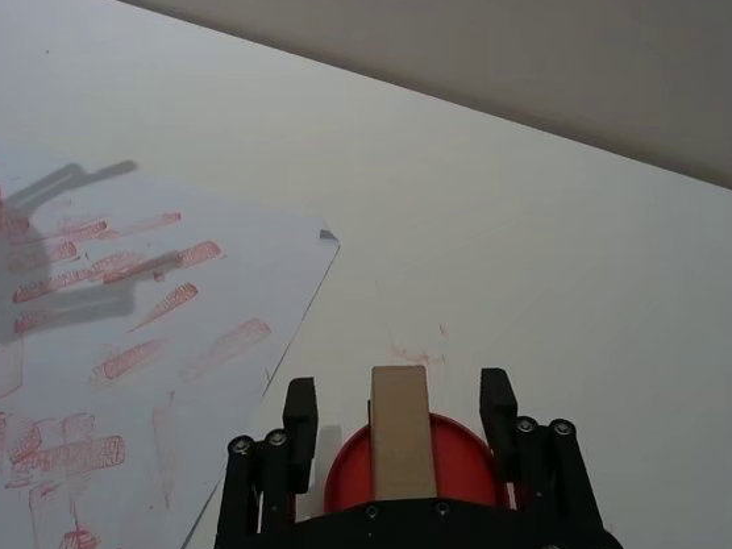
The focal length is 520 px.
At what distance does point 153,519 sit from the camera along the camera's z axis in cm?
19.5

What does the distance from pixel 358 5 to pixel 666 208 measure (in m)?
0.248

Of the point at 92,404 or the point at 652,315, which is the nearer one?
the point at 92,404

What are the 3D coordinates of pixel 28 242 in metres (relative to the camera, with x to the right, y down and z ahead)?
(-0.180, -0.017, 0.281)

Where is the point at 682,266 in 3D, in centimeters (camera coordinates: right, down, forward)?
(16.7, -0.4, 26.4)

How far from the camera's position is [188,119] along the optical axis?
34.1 cm

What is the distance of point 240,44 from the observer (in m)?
0.398

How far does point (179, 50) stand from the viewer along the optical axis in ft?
1.277

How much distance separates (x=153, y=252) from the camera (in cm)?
27.6

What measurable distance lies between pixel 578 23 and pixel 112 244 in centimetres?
29.5

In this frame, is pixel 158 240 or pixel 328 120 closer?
pixel 158 240

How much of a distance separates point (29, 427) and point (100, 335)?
0.152 feet

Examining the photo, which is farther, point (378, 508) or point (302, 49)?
point (302, 49)

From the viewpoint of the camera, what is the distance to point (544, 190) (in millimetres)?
299

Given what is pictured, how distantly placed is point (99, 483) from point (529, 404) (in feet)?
0.579

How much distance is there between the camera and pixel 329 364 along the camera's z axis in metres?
0.236

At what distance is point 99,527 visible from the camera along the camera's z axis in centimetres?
19.4

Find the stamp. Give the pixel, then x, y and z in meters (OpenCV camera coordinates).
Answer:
(402, 432), at (0.011, 0.046, 0.151)
